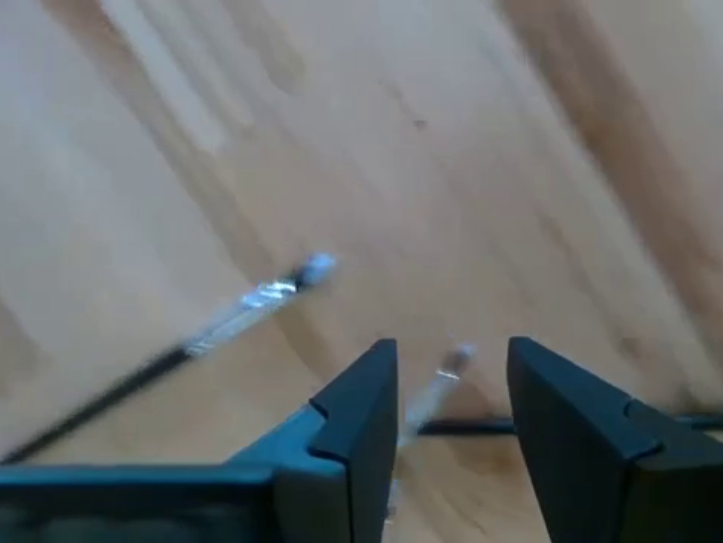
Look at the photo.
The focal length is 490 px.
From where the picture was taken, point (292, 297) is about 14.5cm away.
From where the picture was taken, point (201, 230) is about 15.0cm away.
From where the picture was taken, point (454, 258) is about 12.9cm away.
